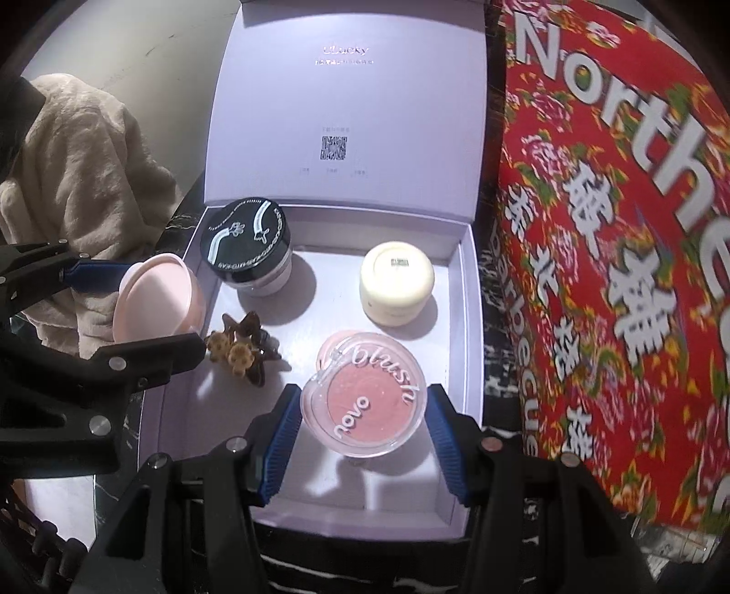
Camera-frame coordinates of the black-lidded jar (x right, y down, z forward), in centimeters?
(-8.0, -5.0, 17.4)
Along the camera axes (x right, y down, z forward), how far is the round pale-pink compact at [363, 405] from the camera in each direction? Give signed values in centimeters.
(0.1, 3.8, 11.5)
